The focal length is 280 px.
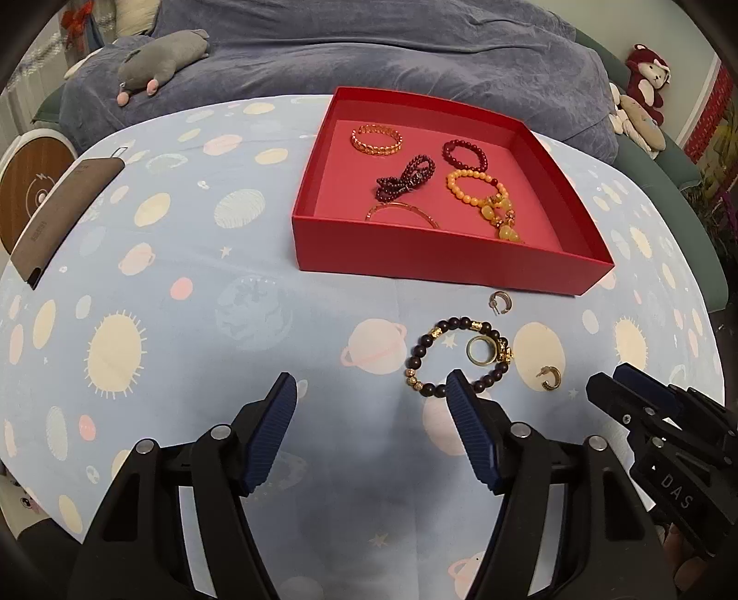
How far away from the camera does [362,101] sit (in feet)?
0.926

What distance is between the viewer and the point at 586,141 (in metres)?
0.737

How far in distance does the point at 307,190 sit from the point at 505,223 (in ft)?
0.545

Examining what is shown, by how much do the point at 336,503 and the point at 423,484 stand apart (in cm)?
4.9

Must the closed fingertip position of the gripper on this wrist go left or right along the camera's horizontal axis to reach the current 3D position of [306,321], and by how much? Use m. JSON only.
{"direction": "left", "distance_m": 0.039}

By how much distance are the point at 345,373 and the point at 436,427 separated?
0.202 ft

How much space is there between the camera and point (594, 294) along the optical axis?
0.709 ft

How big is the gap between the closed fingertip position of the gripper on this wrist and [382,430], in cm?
4.1

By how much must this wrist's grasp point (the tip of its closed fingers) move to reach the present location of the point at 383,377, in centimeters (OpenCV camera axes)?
(0.8, 1.0, 3.0)

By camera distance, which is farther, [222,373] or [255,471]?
[222,373]

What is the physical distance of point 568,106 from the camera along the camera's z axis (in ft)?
2.336

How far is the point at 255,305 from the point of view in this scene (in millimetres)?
175

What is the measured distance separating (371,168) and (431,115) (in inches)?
5.21

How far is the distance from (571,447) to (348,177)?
25.5 centimetres

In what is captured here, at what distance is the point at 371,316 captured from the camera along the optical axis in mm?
179

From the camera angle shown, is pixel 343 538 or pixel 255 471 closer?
pixel 255 471

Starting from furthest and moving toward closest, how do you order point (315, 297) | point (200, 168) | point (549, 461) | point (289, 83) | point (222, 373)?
1. point (289, 83)
2. point (200, 168)
3. point (315, 297)
4. point (222, 373)
5. point (549, 461)

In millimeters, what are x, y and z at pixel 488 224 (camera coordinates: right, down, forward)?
(107, -69, 235)

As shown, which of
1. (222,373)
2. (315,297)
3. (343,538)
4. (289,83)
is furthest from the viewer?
(289,83)

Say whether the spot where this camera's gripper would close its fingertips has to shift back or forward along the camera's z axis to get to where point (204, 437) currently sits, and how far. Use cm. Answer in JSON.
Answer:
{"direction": "back", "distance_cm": 6.3}

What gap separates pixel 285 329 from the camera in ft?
0.556

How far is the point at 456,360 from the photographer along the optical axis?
0.170 metres

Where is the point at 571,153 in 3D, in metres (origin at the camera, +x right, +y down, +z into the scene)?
(0.380, -0.276, 0.383)

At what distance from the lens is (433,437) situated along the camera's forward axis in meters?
0.146

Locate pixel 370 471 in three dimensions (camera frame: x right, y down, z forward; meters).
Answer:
(0.000, 0.093, 0.134)

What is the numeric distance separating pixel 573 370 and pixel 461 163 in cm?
23.2

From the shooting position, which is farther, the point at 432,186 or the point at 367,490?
the point at 432,186
